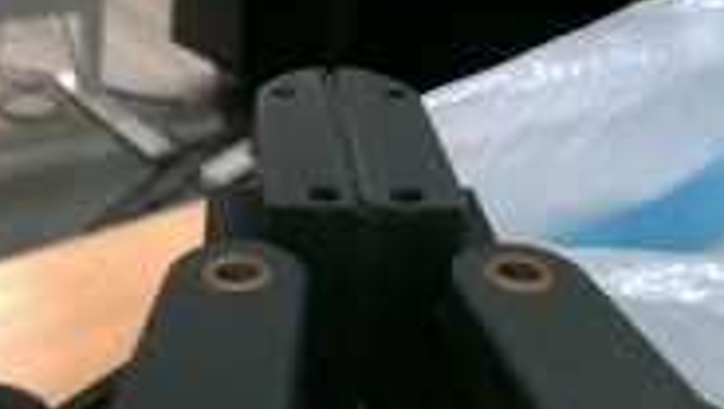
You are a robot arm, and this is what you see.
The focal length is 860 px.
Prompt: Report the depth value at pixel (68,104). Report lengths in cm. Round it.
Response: 215 cm.

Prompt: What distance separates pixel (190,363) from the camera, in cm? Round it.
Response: 6 cm.

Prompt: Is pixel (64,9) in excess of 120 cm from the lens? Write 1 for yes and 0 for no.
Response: 1

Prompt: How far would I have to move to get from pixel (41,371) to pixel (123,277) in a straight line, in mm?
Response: 104 mm.

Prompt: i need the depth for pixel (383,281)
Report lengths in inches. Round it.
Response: 3 in.

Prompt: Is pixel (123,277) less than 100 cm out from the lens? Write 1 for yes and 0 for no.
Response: 1

